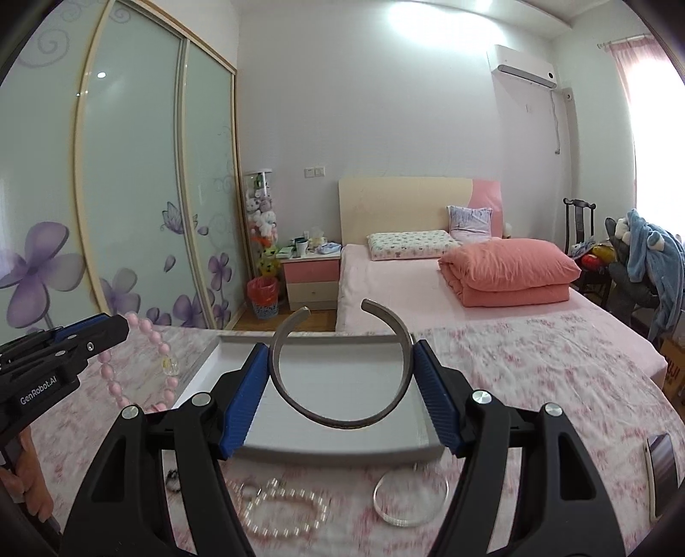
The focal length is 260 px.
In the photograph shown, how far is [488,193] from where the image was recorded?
2.019m

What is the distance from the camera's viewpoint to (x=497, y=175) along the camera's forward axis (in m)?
2.029

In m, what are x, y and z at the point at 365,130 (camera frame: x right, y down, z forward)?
(0.198, -1.246, 1.973)

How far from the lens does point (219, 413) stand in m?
0.070

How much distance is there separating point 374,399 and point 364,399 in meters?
0.013

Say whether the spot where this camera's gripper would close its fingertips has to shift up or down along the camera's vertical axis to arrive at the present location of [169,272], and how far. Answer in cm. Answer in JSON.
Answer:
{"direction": "up", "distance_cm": 6.9}

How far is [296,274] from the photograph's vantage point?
203.9cm

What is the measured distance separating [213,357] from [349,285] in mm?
1112

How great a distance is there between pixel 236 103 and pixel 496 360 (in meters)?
2.600

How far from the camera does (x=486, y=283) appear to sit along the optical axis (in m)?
1.031

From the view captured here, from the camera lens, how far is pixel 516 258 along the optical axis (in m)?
1.048

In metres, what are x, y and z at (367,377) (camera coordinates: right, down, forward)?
(0.035, 0.137, 0.347)

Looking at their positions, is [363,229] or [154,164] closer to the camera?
[154,164]

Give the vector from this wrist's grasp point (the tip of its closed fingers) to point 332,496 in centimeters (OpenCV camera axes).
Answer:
(-1.0, 16.6, 5.3)

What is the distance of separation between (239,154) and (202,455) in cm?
247.0

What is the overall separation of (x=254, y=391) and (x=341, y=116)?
91.38 inches

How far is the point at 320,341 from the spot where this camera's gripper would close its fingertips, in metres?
0.280

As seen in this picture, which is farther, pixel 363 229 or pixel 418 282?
pixel 363 229

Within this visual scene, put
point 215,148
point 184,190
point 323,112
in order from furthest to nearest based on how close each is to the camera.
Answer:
point 323,112, point 215,148, point 184,190

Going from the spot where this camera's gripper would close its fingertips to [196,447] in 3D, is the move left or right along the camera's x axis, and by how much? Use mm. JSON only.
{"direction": "left", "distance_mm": 41}

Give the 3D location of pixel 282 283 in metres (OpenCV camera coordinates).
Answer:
(-0.496, 0.044, 2.185)

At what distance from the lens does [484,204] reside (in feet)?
6.676

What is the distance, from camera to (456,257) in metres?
1.265

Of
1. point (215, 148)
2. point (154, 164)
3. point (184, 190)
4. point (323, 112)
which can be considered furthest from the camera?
point (323, 112)

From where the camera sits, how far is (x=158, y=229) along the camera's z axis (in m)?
1.147

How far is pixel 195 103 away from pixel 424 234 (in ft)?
6.548
